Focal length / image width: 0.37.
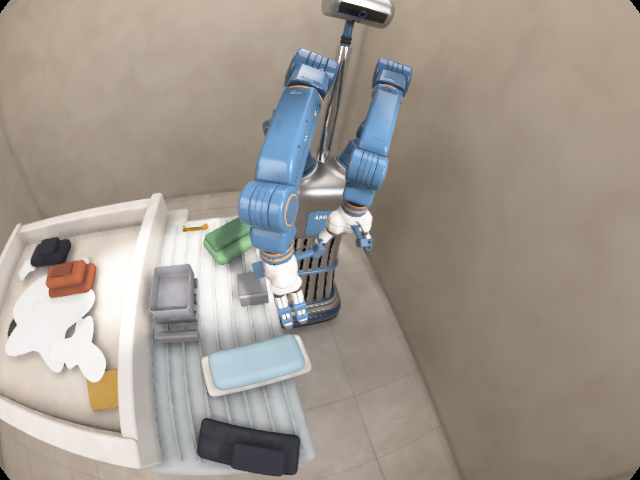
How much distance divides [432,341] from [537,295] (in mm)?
763

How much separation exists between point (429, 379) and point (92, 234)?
206.3 centimetres

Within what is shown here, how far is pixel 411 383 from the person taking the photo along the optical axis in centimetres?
130.0

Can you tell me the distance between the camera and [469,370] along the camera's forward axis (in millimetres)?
948

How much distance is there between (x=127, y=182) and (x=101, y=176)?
31.9cm

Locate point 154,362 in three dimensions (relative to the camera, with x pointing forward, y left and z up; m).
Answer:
(0.511, 0.488, -0.361)

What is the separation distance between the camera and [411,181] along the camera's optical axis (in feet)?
4.392

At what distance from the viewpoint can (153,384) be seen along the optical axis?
0.462 m

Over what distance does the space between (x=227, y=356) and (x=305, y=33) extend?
6.777ft

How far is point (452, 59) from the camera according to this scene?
2.656 feet

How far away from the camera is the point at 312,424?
106.8 centimetres

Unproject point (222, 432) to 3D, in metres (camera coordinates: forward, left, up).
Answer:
(0.412, 0.241, -0.475)

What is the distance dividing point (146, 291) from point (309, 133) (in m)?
0.662

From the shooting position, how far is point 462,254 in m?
1.022

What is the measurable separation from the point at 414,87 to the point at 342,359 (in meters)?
1.744

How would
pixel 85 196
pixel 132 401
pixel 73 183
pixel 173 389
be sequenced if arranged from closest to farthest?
1. pixel 132 401
2. pixel 173 389
3. pixel 73 183
4. pixel 85 196

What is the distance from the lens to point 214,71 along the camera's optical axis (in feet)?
4.516

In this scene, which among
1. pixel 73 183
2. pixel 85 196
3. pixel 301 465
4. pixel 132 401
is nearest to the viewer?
pixel 132 401

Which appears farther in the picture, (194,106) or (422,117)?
(194,106)

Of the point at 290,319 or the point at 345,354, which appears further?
the point at 345,354

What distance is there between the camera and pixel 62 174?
1.312 meters

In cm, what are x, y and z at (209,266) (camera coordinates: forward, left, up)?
(77.5, 39.3, -9.4)

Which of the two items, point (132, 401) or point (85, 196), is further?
point (85, 196)
